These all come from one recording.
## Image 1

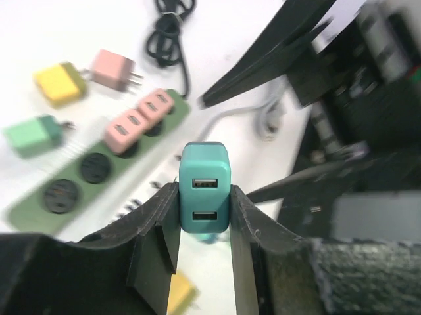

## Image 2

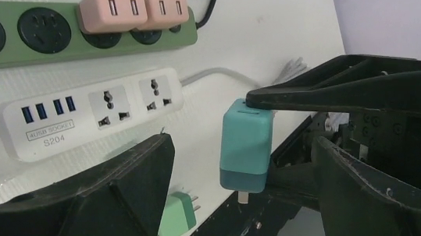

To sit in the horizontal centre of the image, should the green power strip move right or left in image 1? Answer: right
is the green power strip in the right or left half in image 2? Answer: left
